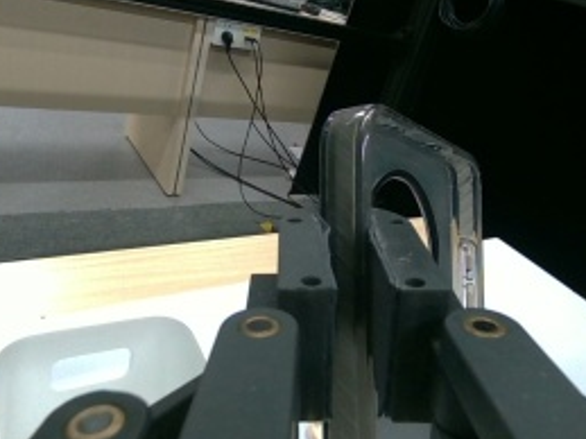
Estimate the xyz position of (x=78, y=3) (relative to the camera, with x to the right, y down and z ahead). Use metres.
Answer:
(-0.604, -0.609, 1.379)

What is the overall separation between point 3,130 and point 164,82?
850 millimetres

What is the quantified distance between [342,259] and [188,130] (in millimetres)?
1751

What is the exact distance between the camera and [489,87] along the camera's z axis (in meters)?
1.289

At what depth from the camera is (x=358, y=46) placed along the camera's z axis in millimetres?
1452

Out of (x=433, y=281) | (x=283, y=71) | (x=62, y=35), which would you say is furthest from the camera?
(x=283, y=71)

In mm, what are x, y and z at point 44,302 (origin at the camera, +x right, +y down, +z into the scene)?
(-208, 69, 413)

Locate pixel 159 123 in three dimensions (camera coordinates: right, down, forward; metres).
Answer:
(-0.515, -0.372, 1.904)

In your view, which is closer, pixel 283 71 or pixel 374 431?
pixel 374 431

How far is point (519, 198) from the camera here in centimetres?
125.1

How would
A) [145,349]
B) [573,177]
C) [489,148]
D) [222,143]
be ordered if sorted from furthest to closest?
[222,143] > [489,148] > [573,177] > [145,349]

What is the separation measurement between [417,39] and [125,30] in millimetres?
868

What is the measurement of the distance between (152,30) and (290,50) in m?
0.485

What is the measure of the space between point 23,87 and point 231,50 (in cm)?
64.4

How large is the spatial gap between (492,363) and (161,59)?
167.6 cm

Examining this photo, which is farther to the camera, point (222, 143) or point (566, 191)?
point (222, 143)

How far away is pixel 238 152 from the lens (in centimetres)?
228.2

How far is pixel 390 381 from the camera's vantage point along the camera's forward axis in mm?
82

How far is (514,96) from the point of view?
1.242 meters

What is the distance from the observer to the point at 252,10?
142.4 centimetres

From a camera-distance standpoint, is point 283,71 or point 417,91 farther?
point 283,71

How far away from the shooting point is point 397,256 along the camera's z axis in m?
0.089

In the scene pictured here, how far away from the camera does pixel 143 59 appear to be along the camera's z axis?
1.560 m
